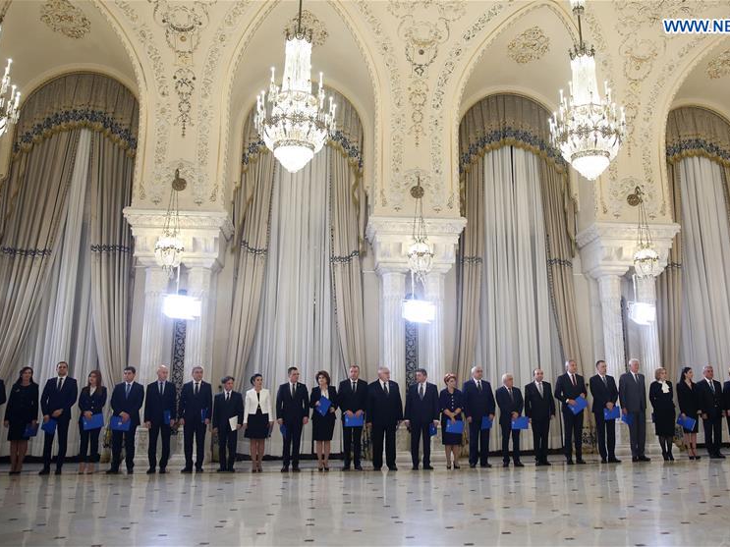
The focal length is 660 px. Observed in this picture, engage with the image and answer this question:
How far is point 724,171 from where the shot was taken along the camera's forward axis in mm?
12722

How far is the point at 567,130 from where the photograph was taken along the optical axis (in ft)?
25.5

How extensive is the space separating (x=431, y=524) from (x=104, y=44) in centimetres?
991

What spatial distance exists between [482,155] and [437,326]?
3.81 meters

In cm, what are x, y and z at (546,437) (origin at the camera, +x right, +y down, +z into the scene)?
(260, 235, 940)

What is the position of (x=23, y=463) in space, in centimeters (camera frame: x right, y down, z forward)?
(-485, 269, 946)

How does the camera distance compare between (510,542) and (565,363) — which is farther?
(565,363)

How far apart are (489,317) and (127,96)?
24.7ft

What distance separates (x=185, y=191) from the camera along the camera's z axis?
10195 mm

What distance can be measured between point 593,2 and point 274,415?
8572mm

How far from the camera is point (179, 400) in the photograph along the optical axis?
9169 millimetres

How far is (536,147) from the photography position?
12.4 meters

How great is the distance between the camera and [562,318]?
1141 centimetres

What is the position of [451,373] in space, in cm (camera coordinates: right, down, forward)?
(132, 153, 1003)

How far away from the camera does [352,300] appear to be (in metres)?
11.1

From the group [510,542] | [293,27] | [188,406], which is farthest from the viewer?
[293,27]

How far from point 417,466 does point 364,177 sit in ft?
17.2

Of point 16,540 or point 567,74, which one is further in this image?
point 567,74

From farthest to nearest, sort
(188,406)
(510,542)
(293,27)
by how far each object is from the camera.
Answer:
(293,27) > (188,406) > (510,542)

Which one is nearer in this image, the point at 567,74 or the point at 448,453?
the point at 448,453

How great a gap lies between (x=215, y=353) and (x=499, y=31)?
7.08 metres

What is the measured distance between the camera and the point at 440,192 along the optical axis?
1054 centimetres

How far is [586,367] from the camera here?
1137cm
